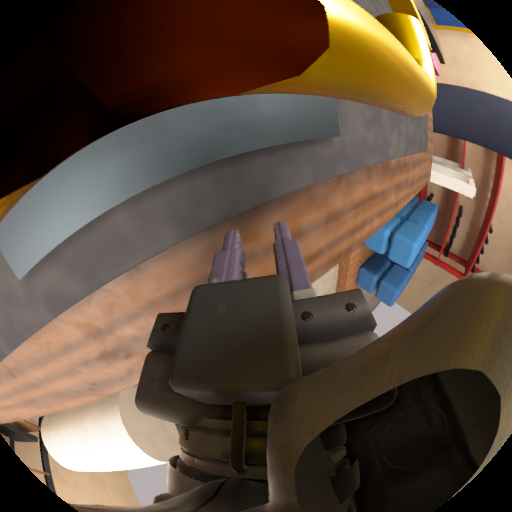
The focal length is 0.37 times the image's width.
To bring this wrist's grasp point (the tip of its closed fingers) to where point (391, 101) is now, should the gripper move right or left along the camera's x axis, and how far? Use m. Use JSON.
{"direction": "right", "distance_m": 0.021}

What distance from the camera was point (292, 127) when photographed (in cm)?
12.8

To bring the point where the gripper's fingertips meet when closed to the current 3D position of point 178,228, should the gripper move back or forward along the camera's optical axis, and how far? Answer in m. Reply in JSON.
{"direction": "back", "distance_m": 0.027}

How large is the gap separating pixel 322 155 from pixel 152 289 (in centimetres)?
21.7

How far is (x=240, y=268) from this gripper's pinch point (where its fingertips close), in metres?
0.034

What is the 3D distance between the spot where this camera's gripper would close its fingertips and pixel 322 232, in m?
0.133

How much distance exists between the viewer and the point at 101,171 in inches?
3.00

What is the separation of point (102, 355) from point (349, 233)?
1.333ft

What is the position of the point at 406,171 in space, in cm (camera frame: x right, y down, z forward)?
(40.7, -22.9, 35.6)

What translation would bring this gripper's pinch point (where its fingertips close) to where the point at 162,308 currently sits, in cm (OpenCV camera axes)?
(-9.8, 6.7, 1.3)

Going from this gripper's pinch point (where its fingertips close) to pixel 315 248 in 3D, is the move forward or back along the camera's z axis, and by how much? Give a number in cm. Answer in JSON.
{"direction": "forward", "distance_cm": 10.1}

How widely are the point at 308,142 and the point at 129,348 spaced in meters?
0.295

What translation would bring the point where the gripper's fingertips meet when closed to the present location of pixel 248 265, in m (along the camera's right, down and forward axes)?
(-0.010, 0.024, 0.049)

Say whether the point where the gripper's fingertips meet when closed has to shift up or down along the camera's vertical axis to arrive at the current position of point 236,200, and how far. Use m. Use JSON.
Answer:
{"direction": "up", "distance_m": 0.031}

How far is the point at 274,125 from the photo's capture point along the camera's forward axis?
0.394ft

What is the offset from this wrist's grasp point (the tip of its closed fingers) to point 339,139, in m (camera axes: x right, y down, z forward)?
(0.093, -0.119, 0.013)

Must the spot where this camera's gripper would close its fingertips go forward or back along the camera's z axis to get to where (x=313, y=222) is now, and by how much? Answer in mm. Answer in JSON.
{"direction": "forward", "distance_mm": 75}

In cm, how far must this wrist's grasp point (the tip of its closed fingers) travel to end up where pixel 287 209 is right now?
6.6

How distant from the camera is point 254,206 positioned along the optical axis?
6.17 inches

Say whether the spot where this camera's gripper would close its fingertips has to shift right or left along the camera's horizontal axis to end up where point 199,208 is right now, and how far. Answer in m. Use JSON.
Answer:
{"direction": "left", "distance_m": 0.044}
